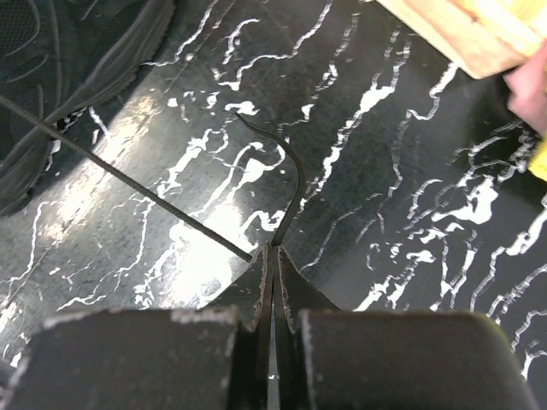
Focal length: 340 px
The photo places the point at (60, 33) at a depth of 7 inches.
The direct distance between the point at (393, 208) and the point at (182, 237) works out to 7 inches.
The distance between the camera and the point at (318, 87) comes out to 10 inches.
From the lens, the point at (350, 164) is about 11 inches away.
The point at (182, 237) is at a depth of 11 inches.
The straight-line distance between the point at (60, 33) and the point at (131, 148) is 3 inches.
